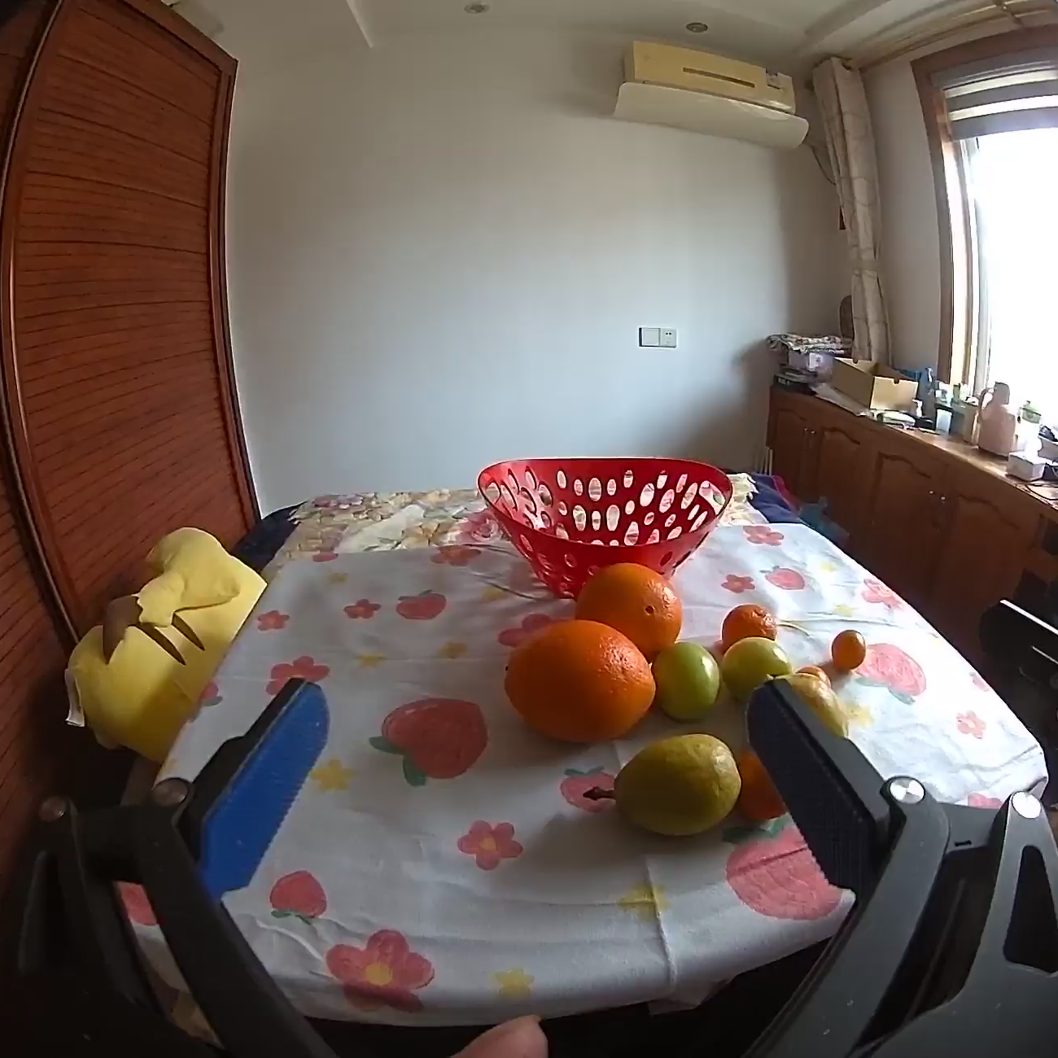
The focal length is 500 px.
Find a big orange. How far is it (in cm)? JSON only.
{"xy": [578, 681], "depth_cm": 28.3}
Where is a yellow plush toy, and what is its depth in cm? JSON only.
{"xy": [139, 674], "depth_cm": 43.0}
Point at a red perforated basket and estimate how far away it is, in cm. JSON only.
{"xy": [574, 516], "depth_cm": 58.7}
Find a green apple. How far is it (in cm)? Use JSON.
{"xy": [687, 674], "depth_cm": 31.7}
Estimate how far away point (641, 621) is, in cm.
34.2
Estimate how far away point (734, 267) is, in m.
1.935
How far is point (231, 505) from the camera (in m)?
1.118
